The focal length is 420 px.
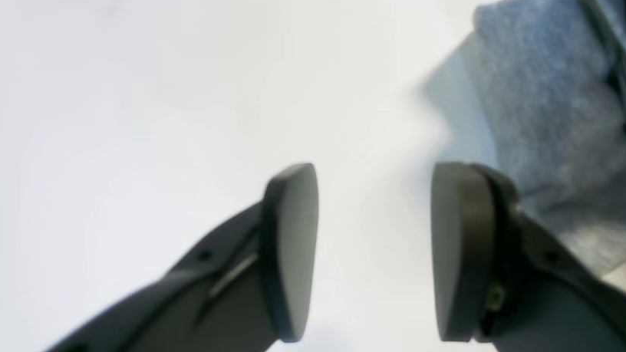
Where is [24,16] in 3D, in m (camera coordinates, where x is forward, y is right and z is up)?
(0.231, -0.134, 0.075)

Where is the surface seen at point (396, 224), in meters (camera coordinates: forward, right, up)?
(0.177, 0.036, -0.021)

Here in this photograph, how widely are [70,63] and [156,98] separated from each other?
0.145 feet

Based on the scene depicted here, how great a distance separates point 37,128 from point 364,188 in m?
0.14

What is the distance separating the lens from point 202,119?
0.20 meters

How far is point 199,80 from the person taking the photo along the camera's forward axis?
212 millimetres

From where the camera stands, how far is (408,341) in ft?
0.52

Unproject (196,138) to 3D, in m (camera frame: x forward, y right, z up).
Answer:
(0.200, -0.050, 0.016)

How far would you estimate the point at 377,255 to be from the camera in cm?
17.2

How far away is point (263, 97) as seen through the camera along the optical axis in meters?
0.21

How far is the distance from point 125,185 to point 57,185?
1.07 inches

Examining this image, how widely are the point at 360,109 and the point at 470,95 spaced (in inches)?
2.13

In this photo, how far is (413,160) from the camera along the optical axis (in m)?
0.19

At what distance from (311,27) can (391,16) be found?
0.135 feet

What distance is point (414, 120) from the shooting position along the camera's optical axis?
0.640 feet

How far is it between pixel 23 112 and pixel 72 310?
93 millimetres

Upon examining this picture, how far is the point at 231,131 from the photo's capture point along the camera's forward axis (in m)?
0.20

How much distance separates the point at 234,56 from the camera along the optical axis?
0.709ft
